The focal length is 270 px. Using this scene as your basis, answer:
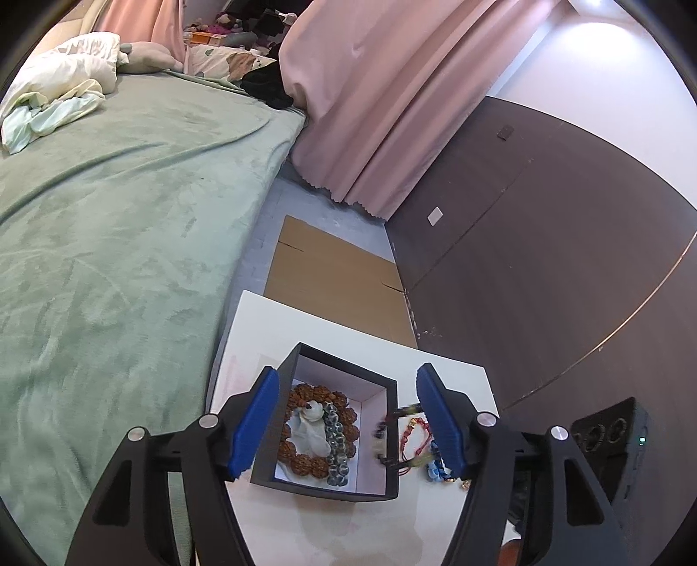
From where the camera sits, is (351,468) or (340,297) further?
(340,297)

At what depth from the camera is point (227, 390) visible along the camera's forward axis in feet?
0.681

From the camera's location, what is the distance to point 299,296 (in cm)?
97.6

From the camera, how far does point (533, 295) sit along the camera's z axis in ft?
2.359

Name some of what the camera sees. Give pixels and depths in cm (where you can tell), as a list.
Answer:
- pink curtain (370, 109): 118.8 cm
- brown bead bracelet (304, 461)
- green bed (108, 244)
- white table (330, 339): 31.8 cm
- dark wall (544, 261): 70.8 cm
- grey bead bracelet (334, 444)

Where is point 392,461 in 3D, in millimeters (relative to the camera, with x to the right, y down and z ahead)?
(36, 136, 191)

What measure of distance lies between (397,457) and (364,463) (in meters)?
0.040

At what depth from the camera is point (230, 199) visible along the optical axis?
1.288ft

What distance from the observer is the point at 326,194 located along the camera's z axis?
1647mm

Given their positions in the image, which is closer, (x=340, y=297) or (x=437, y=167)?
(x=340, y=297)

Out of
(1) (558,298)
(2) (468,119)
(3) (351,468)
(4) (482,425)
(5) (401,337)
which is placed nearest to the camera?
(4) (482,425)

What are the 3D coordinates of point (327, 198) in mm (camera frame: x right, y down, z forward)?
(-134, -635, 1632)

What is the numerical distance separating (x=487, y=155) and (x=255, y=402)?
4.678ft

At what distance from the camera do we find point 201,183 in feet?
1.221

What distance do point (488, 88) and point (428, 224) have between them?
976 millimetres

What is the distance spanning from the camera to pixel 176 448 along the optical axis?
60mm

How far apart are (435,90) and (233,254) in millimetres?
1430

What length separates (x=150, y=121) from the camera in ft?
1.367
